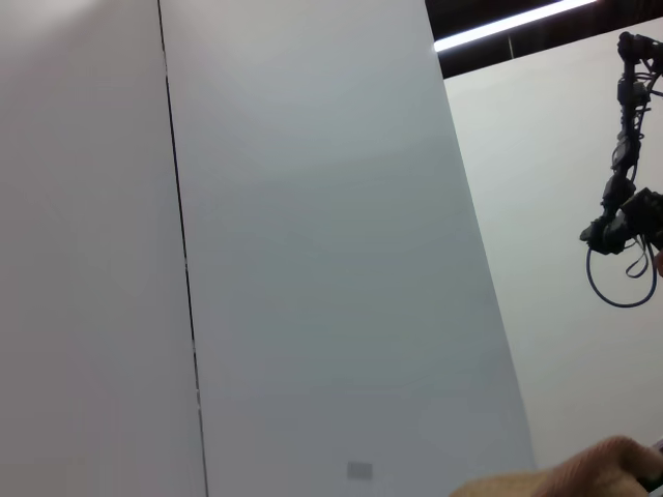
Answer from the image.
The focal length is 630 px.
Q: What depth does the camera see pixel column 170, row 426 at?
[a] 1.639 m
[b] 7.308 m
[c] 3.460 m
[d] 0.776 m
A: [d] 0.776 m
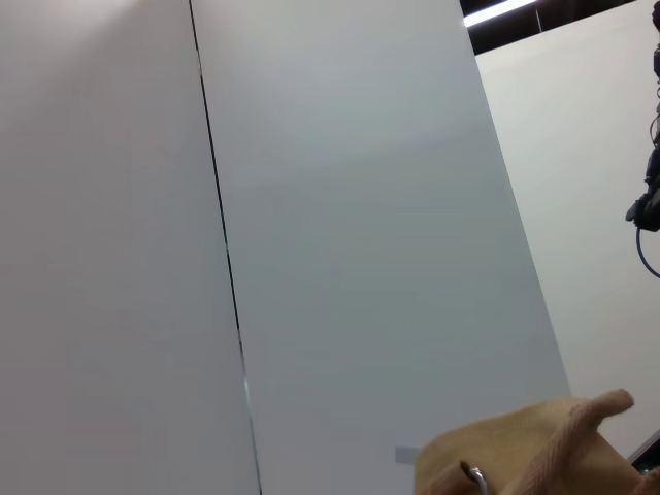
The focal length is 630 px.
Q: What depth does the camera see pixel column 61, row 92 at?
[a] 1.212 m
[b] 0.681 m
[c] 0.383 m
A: [b] 0.681 m
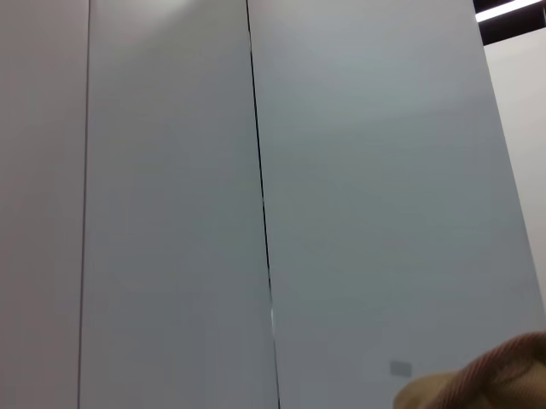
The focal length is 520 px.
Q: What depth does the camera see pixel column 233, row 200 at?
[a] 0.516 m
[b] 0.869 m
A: [b] 0.869 m
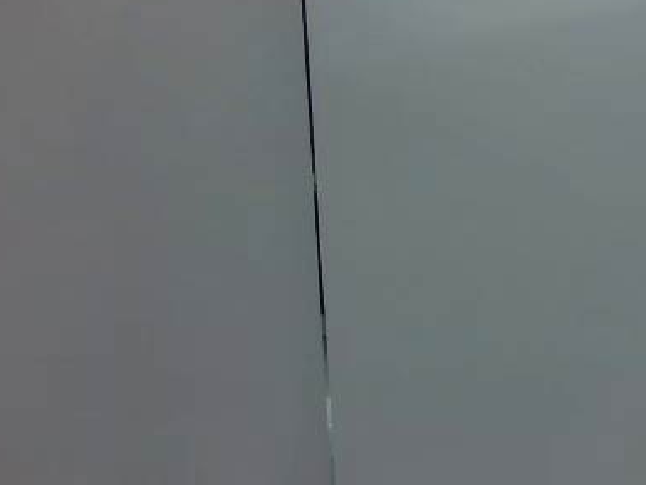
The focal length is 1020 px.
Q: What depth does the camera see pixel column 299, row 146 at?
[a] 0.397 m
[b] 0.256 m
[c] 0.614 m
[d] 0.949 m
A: [d] 0.949 m
